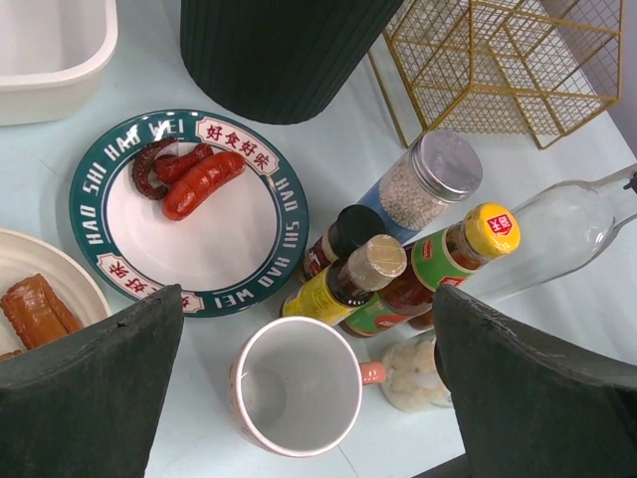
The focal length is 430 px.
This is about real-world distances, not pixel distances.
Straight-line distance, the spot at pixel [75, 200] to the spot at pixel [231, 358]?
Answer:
6.9 inches
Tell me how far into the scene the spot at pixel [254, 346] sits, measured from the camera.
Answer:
11.1 inches
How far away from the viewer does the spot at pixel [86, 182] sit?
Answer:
13.4 inches
